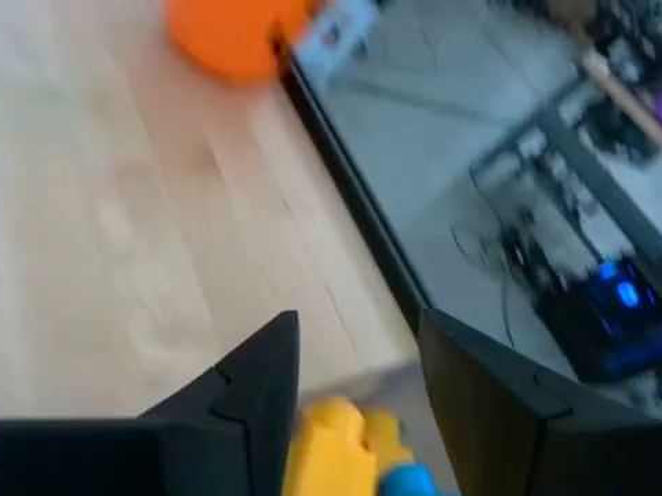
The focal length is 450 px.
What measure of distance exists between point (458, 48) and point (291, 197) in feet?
13.637

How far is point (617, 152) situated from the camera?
2606 mm

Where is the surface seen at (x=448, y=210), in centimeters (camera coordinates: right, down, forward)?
(59.7, -19.3, 229.6)

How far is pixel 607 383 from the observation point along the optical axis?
202.3cm

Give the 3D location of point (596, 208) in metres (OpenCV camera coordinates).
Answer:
(1.508, -0.224, 2.581)

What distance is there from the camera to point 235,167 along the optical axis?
0.348 meters

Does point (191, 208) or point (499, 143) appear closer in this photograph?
point (191, 208)

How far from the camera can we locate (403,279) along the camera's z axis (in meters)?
0.362

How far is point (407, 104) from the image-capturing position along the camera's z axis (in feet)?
9.139

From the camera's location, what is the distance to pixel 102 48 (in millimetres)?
341

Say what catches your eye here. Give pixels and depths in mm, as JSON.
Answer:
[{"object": "yellow block", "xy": [338, 442], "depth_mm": 177}]

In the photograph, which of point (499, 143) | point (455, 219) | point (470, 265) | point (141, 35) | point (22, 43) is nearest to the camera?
point (22, 43)

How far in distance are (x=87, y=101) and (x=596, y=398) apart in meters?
0.340

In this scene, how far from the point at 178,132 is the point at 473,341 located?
30.7cm

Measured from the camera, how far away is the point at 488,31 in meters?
4.533

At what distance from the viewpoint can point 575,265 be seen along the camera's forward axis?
8.455 ft

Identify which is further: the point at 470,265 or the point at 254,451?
the point at 470,265

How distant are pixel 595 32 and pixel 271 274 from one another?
9.772 ft
